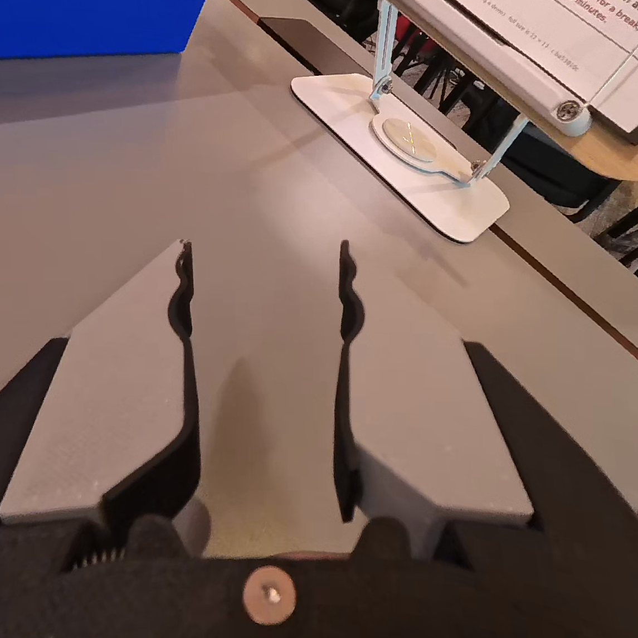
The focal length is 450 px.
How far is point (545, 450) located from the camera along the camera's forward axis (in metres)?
0.077

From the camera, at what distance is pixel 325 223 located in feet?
1.029

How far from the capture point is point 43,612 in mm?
47

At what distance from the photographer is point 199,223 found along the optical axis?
0.823ft

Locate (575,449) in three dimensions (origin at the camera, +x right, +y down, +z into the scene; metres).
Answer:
(0.039, 0.020, 0.078)

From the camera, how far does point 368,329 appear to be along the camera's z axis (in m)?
0.098

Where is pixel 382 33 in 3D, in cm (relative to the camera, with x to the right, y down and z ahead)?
(5.4, -25.6, 38.9)

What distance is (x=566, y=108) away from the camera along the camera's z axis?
0.281 m

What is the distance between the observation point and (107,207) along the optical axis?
0.222 meters

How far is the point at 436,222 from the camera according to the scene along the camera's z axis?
0.387m

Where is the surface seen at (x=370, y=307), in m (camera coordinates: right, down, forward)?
(0.011, -0.003, 0.105)

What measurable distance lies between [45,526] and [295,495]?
143mm

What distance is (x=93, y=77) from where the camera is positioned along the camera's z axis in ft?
0.904
